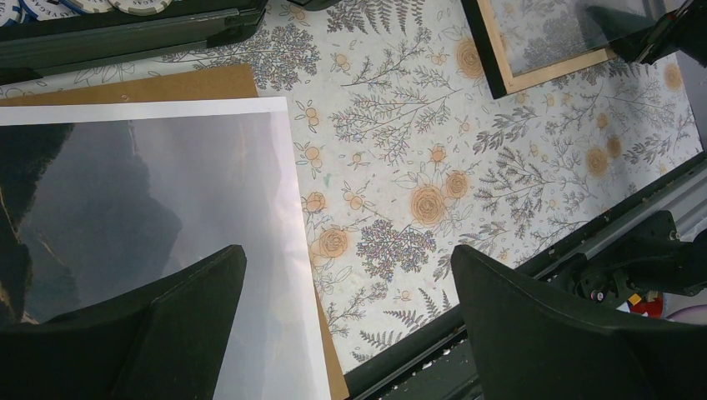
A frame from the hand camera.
Input: depth from camera for the black case at (57, 46)
[A] 8.7 inches [B] 22.0 inches [C] 35.0 inches [D] 13.8 inches
Output: [A]
Input: Determine how far the end effector tips are from the flowery cloth at (440, 167).
[A] 9.6 inches [B] 4.4 inches
Output: [A]
Input: The gripper must shift which way to line up with the black case at (57, 46), left or right?
[A] left [B] right
Output: [A]
